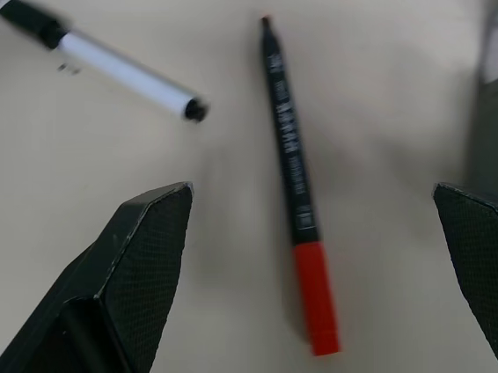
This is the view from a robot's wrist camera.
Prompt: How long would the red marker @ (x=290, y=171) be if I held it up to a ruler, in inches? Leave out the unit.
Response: 5.2

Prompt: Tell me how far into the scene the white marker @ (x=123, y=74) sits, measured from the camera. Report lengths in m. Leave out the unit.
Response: 0.147

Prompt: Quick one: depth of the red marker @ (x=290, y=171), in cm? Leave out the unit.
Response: 12.6

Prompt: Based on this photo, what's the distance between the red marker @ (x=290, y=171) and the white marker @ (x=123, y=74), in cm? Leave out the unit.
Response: 8.4

